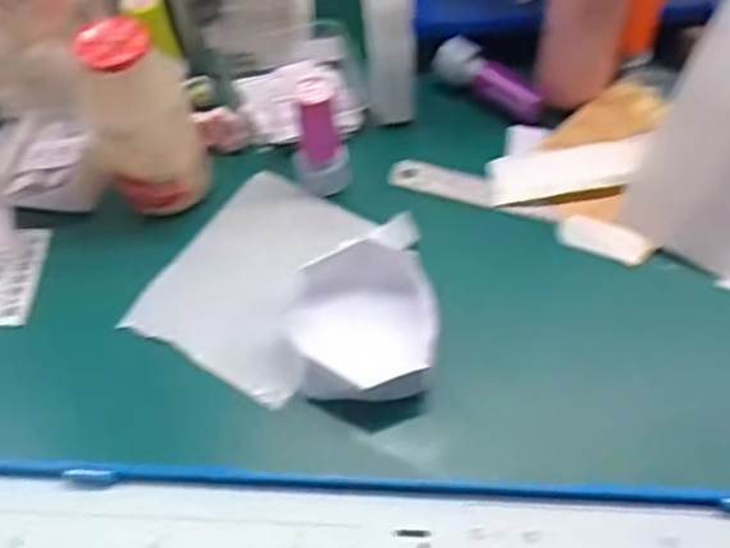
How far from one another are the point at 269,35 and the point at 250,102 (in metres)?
0.061

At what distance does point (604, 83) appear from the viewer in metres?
0.398

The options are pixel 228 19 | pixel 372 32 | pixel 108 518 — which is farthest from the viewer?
pixel 228 19

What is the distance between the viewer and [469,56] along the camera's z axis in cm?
40.9

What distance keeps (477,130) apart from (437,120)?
0.85 inches

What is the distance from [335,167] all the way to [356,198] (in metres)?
0.019

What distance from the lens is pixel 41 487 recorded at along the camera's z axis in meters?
0.310

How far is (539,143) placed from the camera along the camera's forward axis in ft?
1.293

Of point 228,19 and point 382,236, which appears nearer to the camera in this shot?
point 382,236

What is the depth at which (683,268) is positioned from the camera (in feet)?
1.175

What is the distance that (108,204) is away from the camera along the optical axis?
39.5 centimetres

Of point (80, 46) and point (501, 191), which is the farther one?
point (501, 191)

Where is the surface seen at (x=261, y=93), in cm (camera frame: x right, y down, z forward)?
(-5.3, -9.3, 41.6)

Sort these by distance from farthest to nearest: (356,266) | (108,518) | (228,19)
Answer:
1. (228,19)
2. (356,266)
3. (108,518)

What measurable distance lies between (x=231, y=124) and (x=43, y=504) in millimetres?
190

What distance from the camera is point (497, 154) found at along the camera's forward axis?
1.301 ft

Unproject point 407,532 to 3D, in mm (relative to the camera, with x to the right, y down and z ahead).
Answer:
(16, 96, 295)

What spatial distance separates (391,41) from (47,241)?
0.187 meters

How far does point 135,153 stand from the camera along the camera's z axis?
0.345 meters

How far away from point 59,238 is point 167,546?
161 mm

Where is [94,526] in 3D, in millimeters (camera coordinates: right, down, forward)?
(-100, 94, 301)

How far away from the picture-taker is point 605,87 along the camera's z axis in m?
0.400
